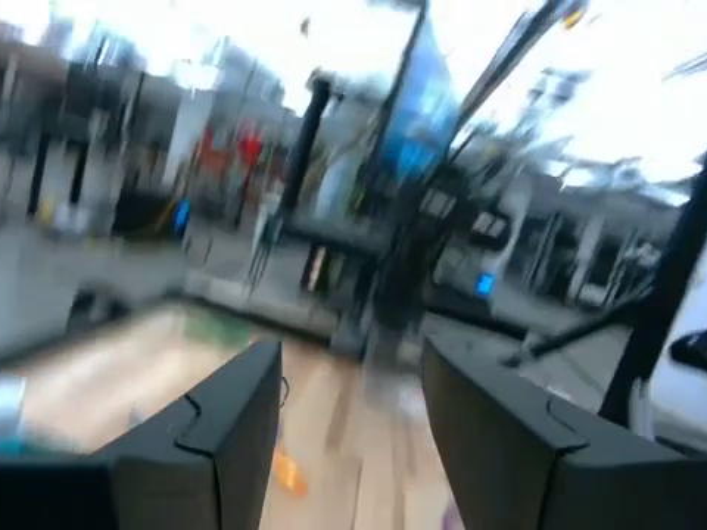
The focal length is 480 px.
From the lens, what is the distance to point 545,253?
411.5 cm

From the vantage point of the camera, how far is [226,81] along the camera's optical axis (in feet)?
14.334

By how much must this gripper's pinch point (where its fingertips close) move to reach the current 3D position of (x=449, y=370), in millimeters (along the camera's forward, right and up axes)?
(-17, 18, 0)

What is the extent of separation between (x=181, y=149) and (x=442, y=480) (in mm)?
4604

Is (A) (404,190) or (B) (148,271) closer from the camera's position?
(A) (404,190)

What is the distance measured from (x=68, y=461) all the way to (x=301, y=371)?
65.7cm

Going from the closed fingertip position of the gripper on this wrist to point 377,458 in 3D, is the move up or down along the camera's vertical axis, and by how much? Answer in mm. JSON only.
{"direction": "down", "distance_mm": 185}

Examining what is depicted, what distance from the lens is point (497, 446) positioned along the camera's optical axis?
0.250 feet

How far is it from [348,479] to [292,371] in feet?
0.759

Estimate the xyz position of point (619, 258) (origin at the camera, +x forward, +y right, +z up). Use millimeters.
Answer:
(4035, 2136, 52)

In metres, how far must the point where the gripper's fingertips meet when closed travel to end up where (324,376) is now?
0.589

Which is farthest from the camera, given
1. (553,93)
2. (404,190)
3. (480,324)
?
(553,93)

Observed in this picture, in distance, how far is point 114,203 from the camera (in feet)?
14.881

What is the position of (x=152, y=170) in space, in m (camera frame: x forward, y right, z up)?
(4.558, -1.989, 0.939)

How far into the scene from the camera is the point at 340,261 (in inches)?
50.27

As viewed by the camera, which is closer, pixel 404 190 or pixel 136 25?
pixel 404 190

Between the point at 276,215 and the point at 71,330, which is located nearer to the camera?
the point at 71,330

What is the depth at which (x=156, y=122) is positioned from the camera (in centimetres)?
443.8

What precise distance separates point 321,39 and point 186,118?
1556 millimetres

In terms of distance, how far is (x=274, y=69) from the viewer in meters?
4.397

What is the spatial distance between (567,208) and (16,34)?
498.7 cm

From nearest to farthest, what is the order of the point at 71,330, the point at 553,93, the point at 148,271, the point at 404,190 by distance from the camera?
the point at 71,330 → the point at 404,190 → the point at 553,93 → the point at 148,271

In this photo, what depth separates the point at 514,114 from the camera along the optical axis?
12.316ft

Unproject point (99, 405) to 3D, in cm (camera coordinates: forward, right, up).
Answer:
(43.9, -24.6, -13.7)

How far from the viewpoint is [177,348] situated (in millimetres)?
624

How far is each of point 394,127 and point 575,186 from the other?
129.45 inches

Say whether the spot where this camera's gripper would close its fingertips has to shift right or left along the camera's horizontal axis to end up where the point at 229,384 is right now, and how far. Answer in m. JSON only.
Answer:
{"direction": "left", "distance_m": 0.021}
